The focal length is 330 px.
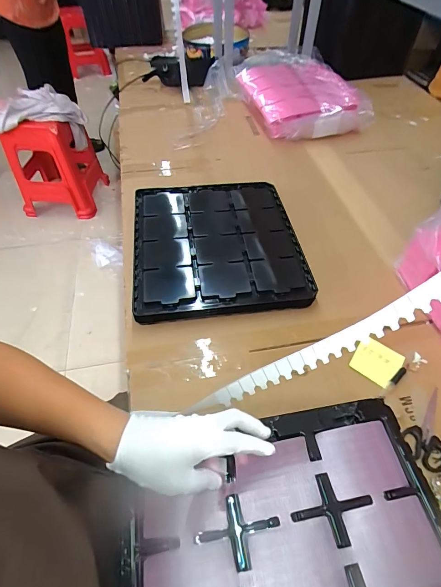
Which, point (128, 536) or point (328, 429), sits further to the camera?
point (328, 429)

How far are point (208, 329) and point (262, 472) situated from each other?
280 millimetres

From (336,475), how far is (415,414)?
223 millimetres

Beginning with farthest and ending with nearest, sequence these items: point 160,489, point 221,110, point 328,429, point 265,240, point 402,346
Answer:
point 221,110, point 265,240, point 402,346, point 328,429, point 160,489

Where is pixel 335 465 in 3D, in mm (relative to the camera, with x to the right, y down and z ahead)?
(134, 200, 389)

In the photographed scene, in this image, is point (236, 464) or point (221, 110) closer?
point (236, 464)

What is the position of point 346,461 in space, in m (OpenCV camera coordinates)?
(0.147, 0.196, 0.390)

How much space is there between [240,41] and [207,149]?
0.711 meters

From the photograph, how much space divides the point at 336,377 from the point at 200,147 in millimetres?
768

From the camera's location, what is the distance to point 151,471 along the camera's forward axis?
0.326 metres

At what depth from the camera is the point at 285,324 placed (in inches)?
24.59

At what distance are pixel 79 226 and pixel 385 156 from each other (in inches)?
58.70

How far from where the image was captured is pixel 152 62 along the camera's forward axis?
1.351 m

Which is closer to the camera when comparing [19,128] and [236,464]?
[236,464]

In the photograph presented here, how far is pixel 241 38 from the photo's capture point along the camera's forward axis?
1367 mm

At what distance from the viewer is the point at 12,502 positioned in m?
0.258

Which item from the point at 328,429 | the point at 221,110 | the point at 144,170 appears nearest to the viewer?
the point at 328,429

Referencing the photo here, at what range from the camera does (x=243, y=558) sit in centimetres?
33.5

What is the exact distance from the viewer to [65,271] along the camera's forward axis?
1.667 metres

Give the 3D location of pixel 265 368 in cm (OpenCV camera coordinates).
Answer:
(6.6, 11.0, 48.8)

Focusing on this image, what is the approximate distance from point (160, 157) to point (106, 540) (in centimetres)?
88.2

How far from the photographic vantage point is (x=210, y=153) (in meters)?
0.962

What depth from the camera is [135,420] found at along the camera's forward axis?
35.4cm
